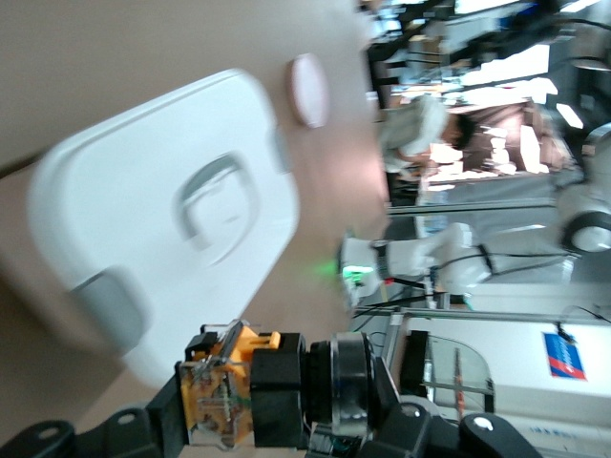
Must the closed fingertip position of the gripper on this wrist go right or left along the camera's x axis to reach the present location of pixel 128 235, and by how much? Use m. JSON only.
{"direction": "left", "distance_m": 0.133}

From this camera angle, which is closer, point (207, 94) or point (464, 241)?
point (207, 94)

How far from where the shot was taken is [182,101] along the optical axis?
0.356 meters

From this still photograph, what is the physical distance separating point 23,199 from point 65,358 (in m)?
0.223

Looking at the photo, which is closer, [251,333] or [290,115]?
[251,333]

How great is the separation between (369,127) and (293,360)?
162.3 cm

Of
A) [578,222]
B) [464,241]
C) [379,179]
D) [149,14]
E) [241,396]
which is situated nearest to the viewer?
[241,396]

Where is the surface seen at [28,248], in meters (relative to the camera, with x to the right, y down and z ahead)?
(-0.194, 0.011, 0.253)

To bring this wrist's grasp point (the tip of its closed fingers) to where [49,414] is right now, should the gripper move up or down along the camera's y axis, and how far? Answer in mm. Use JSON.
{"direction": "down", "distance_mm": 125}

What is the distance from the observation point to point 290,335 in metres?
0.137

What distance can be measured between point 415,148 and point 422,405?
282.1 cm

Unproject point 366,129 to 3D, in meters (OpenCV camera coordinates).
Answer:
(0.244, -0.440, 1.566)

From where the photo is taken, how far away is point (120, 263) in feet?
0.938

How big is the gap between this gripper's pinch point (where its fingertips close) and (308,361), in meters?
0.040

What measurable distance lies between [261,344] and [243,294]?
0.311 m

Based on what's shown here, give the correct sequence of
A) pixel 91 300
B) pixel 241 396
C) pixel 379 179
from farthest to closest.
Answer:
pixel 379 179
pixel 91 300
pixel 241 396

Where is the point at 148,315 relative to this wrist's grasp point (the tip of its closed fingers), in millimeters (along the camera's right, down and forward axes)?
(-124, 7, 145)

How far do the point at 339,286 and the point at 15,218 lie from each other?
99.0 cm

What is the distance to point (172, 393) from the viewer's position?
0.417ft

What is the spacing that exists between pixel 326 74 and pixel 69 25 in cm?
84.6

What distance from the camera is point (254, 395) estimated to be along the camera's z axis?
118 mm

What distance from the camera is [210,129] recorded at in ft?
1.282

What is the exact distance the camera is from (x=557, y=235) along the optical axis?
0.884 meters

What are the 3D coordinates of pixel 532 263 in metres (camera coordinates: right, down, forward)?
(0.569, 0.078, 0.934)

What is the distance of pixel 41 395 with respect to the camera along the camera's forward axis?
0.372 metres

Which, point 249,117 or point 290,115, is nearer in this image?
point 249,117

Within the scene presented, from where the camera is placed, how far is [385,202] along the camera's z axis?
185.5 cm
